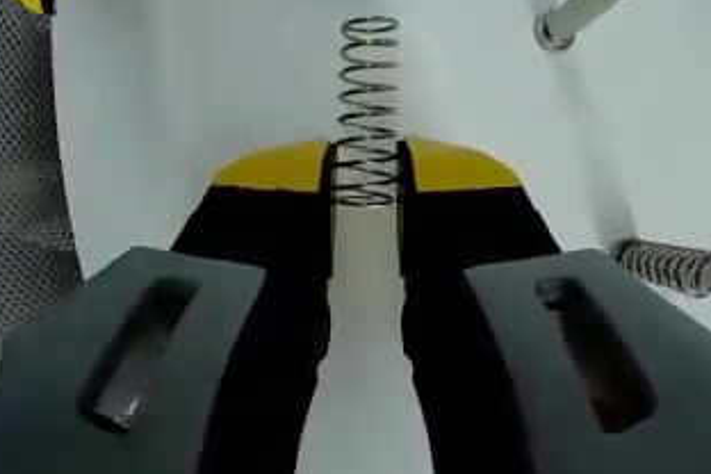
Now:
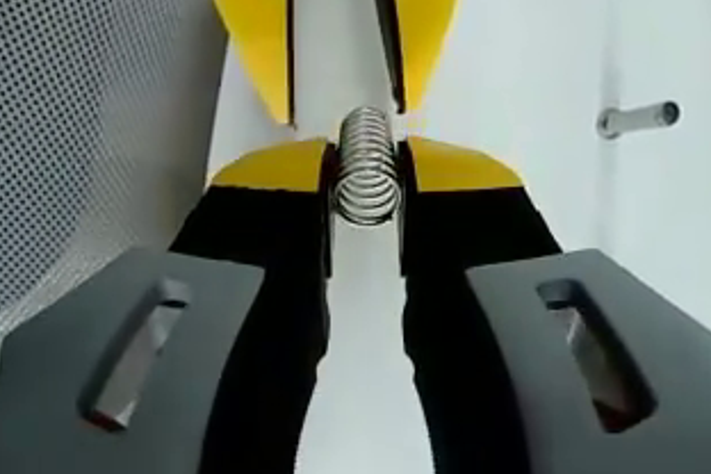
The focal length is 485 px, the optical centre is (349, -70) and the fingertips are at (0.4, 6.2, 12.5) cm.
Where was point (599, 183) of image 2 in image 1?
[564, 102]
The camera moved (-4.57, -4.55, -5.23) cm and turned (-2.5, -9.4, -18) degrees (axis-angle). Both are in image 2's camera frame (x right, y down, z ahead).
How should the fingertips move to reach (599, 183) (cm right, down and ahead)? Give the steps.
Same point in image 1: (564, 102)
Lens distortion: too large to triangulate
Estimated depth ≈ 20.1 cm
Right of the camera ≈ 12.9 cm
Down from the camera ≈ 13.1 cm
From the fingertips = (right, down, depth) - fingertips = (12.9, 13.1, 20.1) - (0.4, 6.2, 12.5) = (12.5, 6.9, 7.6) cm
Between the fingers? no
